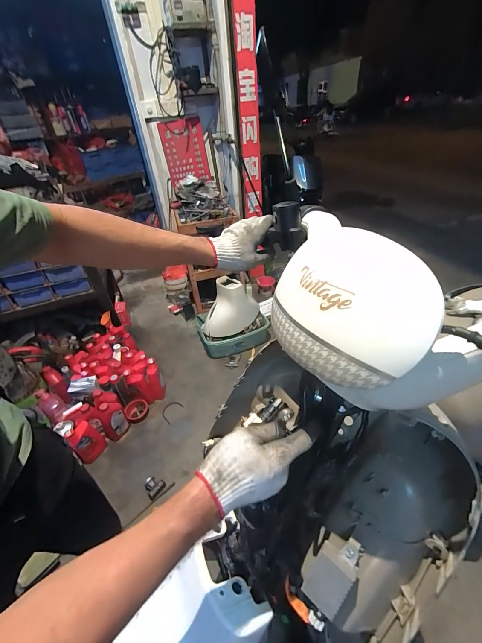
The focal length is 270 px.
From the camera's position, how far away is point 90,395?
1.453 m

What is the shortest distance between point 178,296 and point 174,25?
1.557 meters

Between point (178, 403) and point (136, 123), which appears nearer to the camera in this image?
point (178, 403)

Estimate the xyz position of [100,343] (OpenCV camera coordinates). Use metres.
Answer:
(-0.889, 0.136, 1.720)

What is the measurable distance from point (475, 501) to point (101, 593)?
37.4 cm

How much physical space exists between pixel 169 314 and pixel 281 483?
6.840ft

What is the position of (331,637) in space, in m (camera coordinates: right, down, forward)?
(0.177, 0.618, 0.534)

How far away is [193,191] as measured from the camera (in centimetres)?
191.9

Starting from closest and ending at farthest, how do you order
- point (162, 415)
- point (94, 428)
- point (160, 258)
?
point (160, 258) < point (94, 428) < point (162, 415)

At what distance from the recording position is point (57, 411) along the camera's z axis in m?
1.351

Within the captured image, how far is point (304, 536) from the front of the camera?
18.30 inches

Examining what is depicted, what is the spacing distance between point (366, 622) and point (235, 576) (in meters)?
0.199

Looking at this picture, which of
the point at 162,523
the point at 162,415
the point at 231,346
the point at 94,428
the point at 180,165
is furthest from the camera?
the point at 180,165

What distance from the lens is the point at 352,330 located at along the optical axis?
247mm

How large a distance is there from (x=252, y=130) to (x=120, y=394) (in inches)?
72.21

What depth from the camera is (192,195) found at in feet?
6.280

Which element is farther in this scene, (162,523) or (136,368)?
(136,368)

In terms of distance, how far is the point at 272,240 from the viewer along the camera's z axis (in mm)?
457

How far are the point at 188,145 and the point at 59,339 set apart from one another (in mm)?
1653

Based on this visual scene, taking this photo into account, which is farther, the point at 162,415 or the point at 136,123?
the point at 136,123

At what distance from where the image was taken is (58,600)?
234 millimetres

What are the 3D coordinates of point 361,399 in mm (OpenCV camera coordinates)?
(130, 84, 294)

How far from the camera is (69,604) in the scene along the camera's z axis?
9.08 inches
